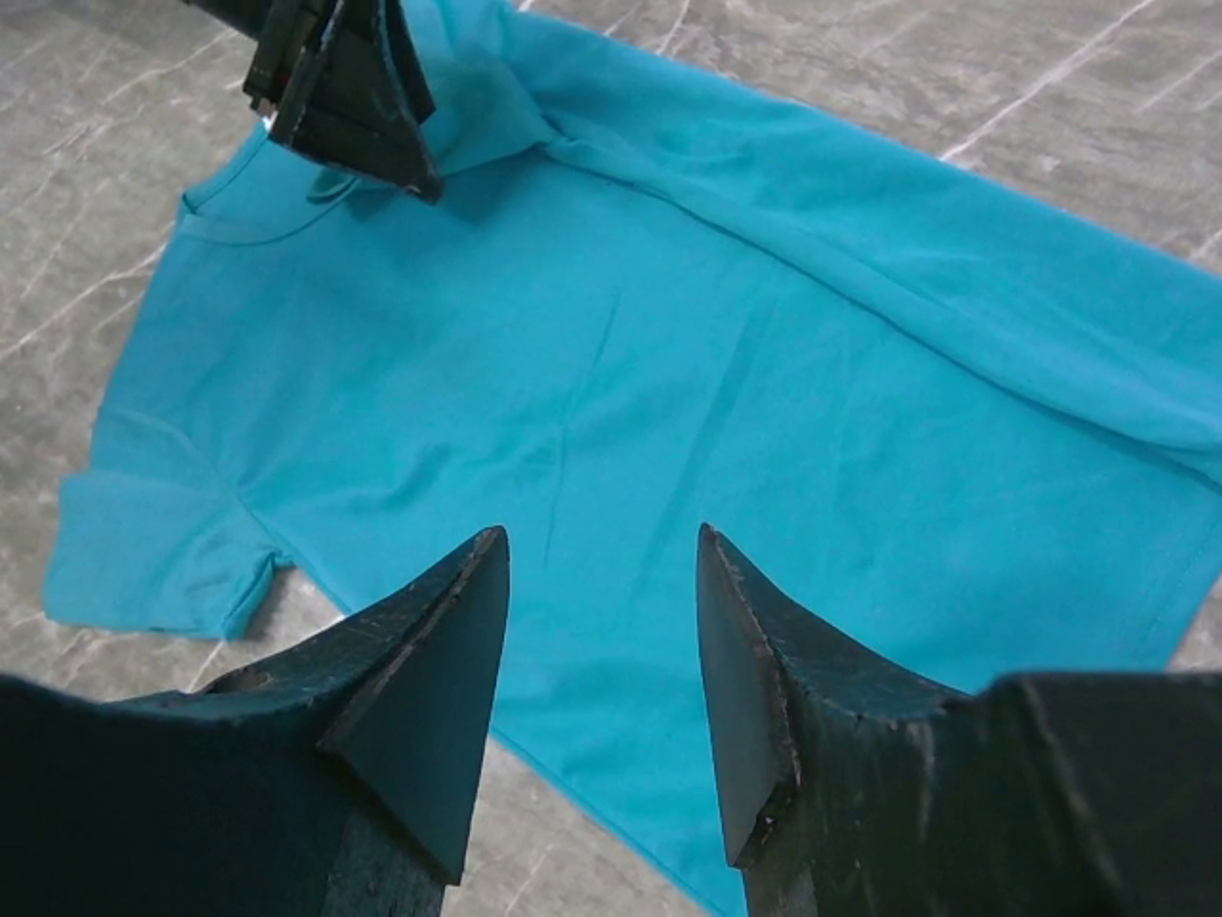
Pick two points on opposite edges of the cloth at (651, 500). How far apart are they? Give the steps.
True size ≈ 35.7 cm
Opposite edges: (539, 770), (815, 111)
Size in the image = √((815 − 539)² + (770 − 111)²) = 714 px
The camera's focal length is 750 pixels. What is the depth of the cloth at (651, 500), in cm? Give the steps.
Depth = focal length × true size / size in the image = 750 × 35.7 / 714 = 37.5 cm
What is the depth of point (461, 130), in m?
0.434
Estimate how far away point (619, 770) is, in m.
0.337
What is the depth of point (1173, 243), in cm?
34.4
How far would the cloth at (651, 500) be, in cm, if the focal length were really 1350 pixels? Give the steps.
Depth = focal length × true size / size in the image = 1350 × 35.7 / 714 = 67.5 cm
